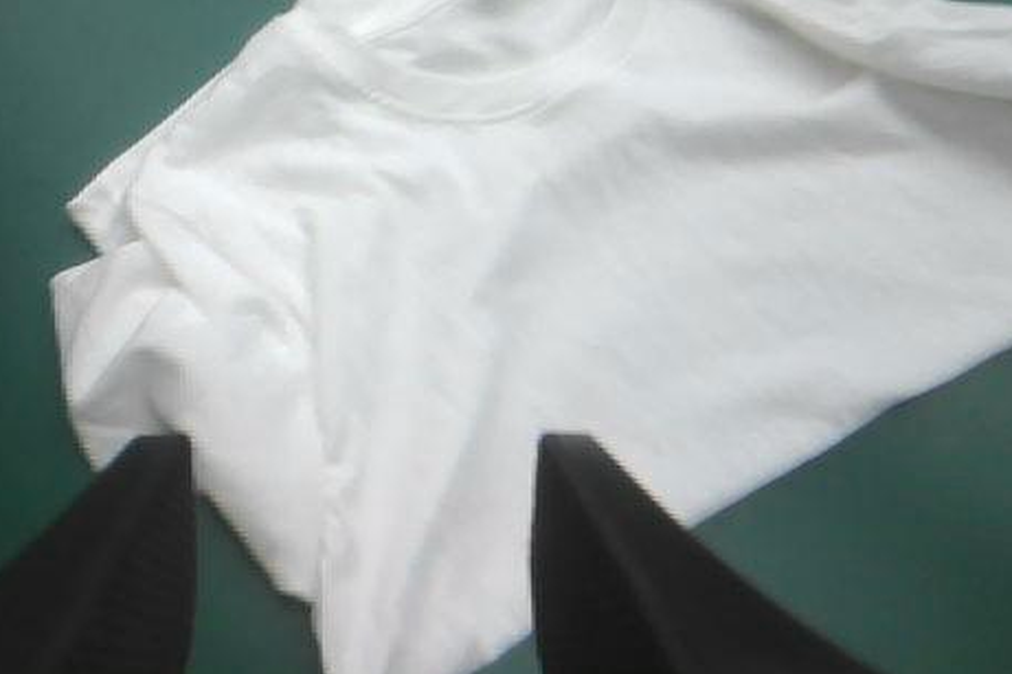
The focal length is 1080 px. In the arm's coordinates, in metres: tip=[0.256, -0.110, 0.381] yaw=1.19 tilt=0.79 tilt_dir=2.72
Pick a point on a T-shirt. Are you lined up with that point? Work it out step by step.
T-shirt: pixel (646, 163)
Going straight down, the gripper lands at: (342, 661)
Offset right in the picture ~ 0.140 m
Offset up in the picture ~ 0.205 m
Picture right, in the arm's axes = (cos(yaw), sin(yaw)) = (cos(1.19), sin(1.19)) = (0.372, 0.928)
Picture up, in the arm's axes = (-sin(yaw), cos(yaw)) = (-0.928, 0.372)
Move = offset right * picture right + offset up * picture up = 0.140 * (0.372, 0.928) + 0.205 * (-0.928, 0.372) = (-0.138, 0.206) m
Goal = tip + move = (0.256, -0.110) + (-0.138, 0.206) = (0.118, 0.096) m
Length of the move = sqrt((-0.138)**2 + 0.206**2) = 0.248 m
Lined up (within 0.02 m)? 0.248 >= 0.02, so no
